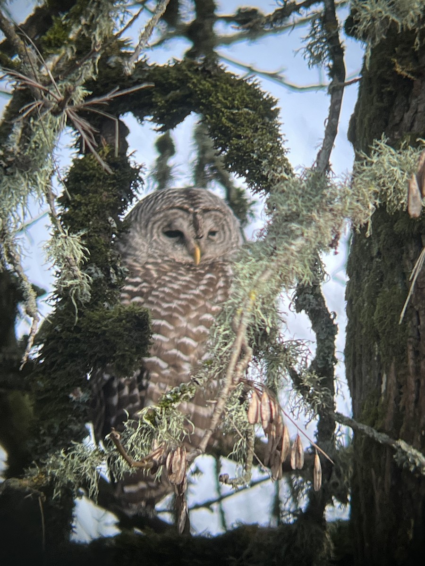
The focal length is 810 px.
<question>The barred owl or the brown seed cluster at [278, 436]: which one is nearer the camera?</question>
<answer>brown seed cluster</answer>
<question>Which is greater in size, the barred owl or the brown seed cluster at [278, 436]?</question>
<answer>barred owl</answer>
